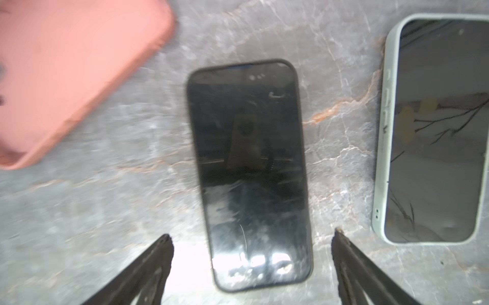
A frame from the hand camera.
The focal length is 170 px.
[request] Relative to the dark phone at 248,171, how far left/right, up/down and forward/back is the cased phone at 433,132, using the camera's directions?
[reply] 0.129 metres to the right, 0.026 metres up and 0.001 metres forward
[request] At a 0.05 metres opening, is the dark phone at 248,171 narrow enough for the gripper fingers?
[reply] no
